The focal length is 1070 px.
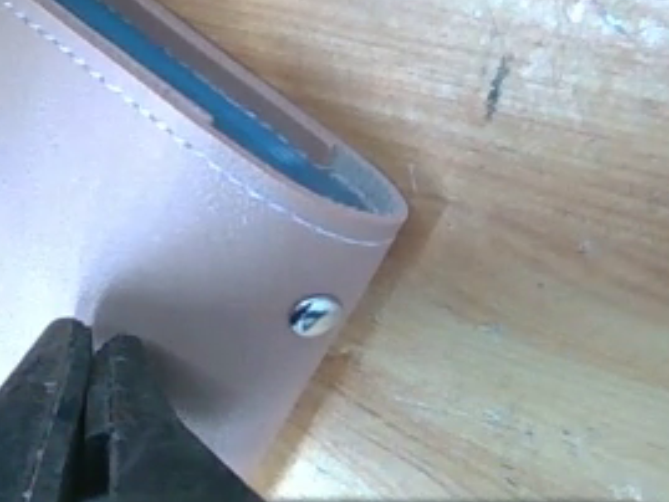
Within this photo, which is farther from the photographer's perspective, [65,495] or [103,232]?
[103,232]

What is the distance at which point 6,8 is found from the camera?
144mm

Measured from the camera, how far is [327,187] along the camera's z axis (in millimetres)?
137

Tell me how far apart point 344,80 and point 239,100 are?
16 mm

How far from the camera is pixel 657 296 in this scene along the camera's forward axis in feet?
0.401

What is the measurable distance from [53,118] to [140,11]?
0.77 inches

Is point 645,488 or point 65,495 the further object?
point 645,488

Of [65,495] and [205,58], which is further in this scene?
[205,58]

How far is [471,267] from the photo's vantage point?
133 millimetres

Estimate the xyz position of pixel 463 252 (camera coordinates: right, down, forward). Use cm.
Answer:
(1.5, 0.0, 13.3)

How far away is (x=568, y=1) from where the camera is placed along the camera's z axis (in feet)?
0.386

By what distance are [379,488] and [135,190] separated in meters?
0.053

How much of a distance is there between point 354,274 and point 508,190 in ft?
0.068

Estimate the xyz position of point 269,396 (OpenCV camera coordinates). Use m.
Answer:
(-0.009, 0.020, 0.147)

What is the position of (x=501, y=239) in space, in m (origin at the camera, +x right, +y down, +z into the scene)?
(0.019, -0.001, 0.130)

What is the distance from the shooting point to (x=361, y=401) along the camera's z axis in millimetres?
148

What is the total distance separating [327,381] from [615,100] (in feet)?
0.183

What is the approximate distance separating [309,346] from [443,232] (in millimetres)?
23

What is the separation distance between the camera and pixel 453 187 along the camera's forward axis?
0.131 meters

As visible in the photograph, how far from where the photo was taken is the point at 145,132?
0.452ft

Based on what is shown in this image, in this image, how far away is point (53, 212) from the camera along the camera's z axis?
151 millimetres
